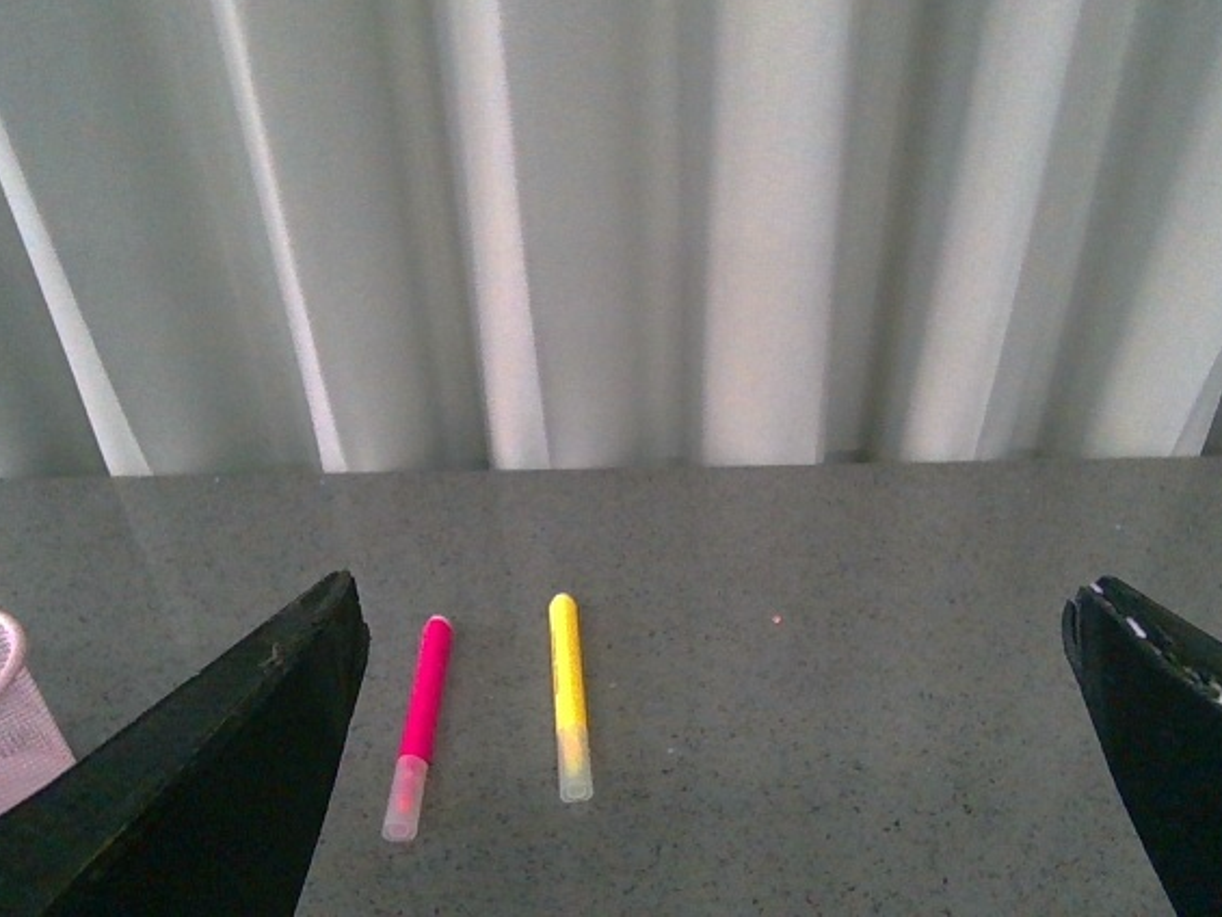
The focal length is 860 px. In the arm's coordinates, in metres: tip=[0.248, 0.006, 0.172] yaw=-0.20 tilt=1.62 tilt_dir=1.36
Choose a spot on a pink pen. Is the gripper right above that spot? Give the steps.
Pink pen: pixel (427, 690)
Spot straight below the gripper: below the picture
Error right in the picture: about -0.122 m
Error up in the picture: about 0.253 m
Picture right, in the arm's axes = (cos(yaw), sin(yaw)) = (cos(-0.20), sin(-0.20)) = (0.980, -0.199)
Picture up, in the arm's axes = (-sin(yaw), cos(yaw)) = (0.199, 0.980)
Move = error right * picture right + error up * picture up = -0.122 * (0.980, -0.199) + 0.253 * (0.199, 0.980) = (-0.069, 0.272) m
Goal = tip + move = (0.248, 0.006) + (-0.069, 0.272) = (0.179, 0.278) m
Distance to move = sqrt((-0.069)^2 + 0.272^2) = 0.281 m
Lined up (within 0.02 m)? 0.281 >= 0.02, so no
